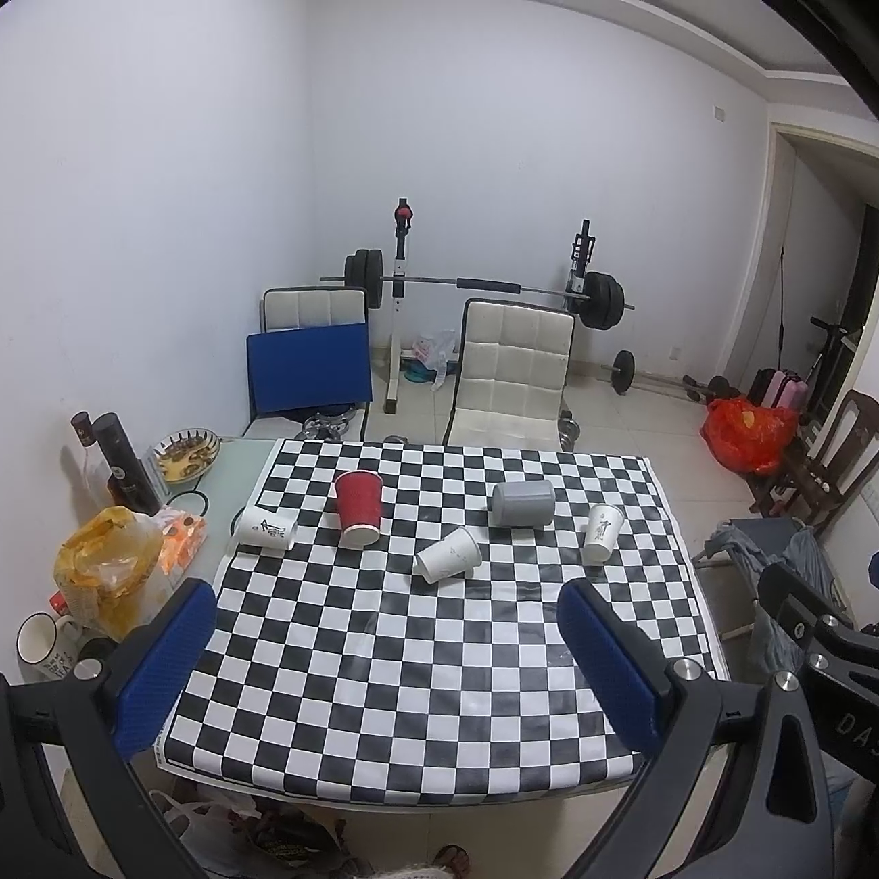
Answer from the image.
Prompt: Is the yellow bag at 108,572 neither right of the centre nor in the exact middle of the photo?
Response: Yes.

Prompt: To carry something from the white printed cup at 603,531 over to the red cup at 358,508, which direction in the camera image does the arm travel, left or right?
Response: Left.

Prompt: If the aim is to nudge the plain white cup at 447,555 so it ends up further from the white printed cup at 603,531, should the gripper contact the plain white cup at 447,555 on its right or left side from the camera's perspective?
Response: Right.

